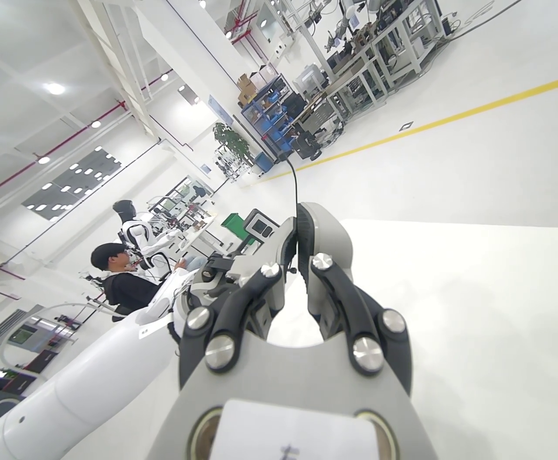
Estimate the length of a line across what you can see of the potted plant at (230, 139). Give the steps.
Physical size ≈ 117.8 cm
Edges: (213, 127), (249, 153)
Size in pixels = sqrt((249 - 213)^2 + (153 - 127)^2) = 44 px
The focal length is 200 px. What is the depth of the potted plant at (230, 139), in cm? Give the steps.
Distance = focal length * physical size / size in pixels = 200 * 117.8 / 44 = 535.5 cm
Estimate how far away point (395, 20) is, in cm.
276.5
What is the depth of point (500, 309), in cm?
23.5
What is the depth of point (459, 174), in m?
1.305
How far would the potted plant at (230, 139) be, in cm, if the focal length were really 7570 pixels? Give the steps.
Distance = focal length * physical size / size in pixels = 7570 * 117.8 / 44 = 20267.0 cm
